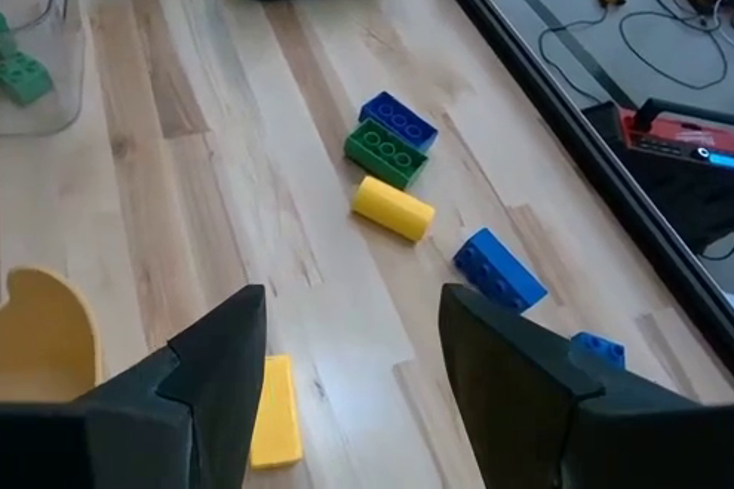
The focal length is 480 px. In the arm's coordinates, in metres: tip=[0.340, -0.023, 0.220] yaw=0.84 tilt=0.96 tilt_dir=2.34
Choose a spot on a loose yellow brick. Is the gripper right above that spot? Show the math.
Loose yellow brick: pixel (275, 409)
Going straight down, the gripper lands at: (290, 451)
Error right in the image ≈ -0.010 m
Error up in the image ≈ 0.022 m
Image right, in the arm's axes = (cos(yaw), sin(yaw)) = (cos(0.84), sin(0.84)) = (0.667, 0.745)
Image up, in the arm's axes = (-sin(yaw), cos(yaw)) = (-0.745, 0.667)
Move = error right × image right + error up × image up = -0.010 × (0.667, 0.745) + 0.022 × (-0.745, 0.667) = (-0.023, 0.007) m
Target = tip + move = (0.340, -0.023) + (-0.023, 0.007) = (0.317, -0.016) m
Length of the move = √((-0.023)² + 0.007²) = 0.024 m
Lined up (within 0.02 m)? 0.024 ≥ 0.02, so no
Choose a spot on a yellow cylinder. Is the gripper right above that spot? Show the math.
Yellow cylinder: pixel (395, 209)
Going straight down, the gripper lands at: (290, 451)
Error right in the image ≈ 0.077 m
Error up in the image ≈ 0.171 m
Image right, in the arm's axes = (cos(yaw), sin(yaw)) = (cos(0.84), sin(0.84)) = (0.667, 0.745)
Image up, in the arm's axes = (-sin(yaw), cos(yaw)) = (-0.745, 0.667)
Move = error right × image right + error up × image up = 0.077 × (0.667, 0.745) + 0.171 × (-0.745, 0.667) = (-0.076, 0.171) m
Target = tip + move = (0.340, -0.023) + (-0.076, 0.171) = (0.264, 0.148) m
Length of the move = √((-0.076)² + 0.171²) = 0.187 m
Lined up (within 0.02 m)? 0.187 ≥ 0.02, so no
